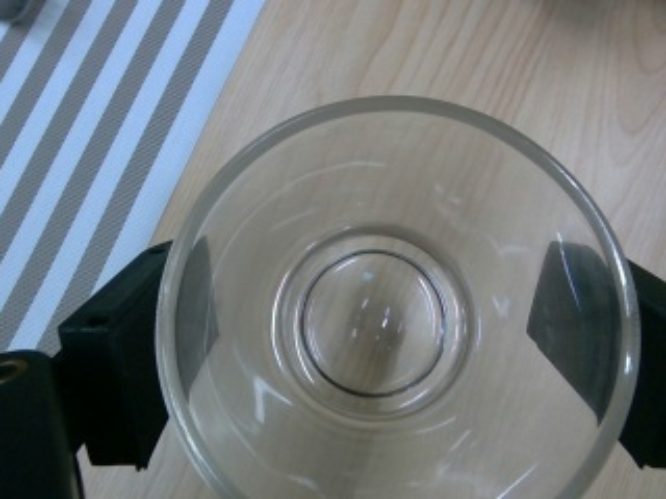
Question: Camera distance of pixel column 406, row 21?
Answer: Roughly 203 mm.

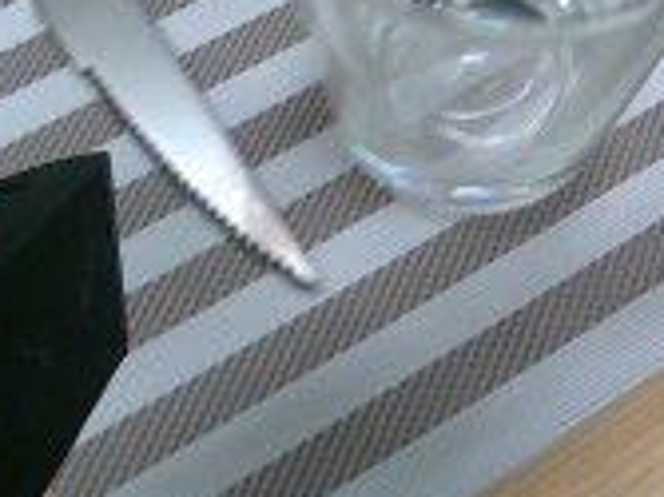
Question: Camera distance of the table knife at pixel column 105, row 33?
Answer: Roughly 204 mm.

